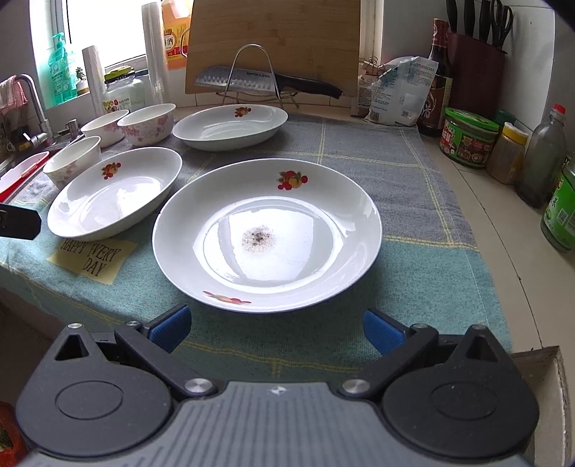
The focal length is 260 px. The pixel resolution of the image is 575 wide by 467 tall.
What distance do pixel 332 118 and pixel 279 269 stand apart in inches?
15.71

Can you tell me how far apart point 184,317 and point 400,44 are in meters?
0.619

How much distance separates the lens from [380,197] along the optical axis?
27.2cm

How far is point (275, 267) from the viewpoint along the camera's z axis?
0.200 m

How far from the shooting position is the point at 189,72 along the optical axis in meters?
0.453

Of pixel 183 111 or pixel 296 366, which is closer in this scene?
pixel 296 366

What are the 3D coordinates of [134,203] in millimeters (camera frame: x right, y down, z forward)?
(-163, -48, 269)

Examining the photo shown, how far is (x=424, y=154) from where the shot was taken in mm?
358

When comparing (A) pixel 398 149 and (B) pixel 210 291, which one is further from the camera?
(A) pixel 398 149

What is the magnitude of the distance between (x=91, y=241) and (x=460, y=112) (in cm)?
56.5

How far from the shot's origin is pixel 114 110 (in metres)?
0.491

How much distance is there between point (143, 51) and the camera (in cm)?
59.8

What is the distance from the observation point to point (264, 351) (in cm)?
16.0

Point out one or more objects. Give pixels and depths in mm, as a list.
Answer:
- stained white round ceramic plate (267, 235): 226 mm

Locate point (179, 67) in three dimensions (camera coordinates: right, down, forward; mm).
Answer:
(-243, -438, 515)

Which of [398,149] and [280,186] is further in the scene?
[398,149]

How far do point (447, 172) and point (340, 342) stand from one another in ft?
1.035

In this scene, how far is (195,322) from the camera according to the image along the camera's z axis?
17.4cm
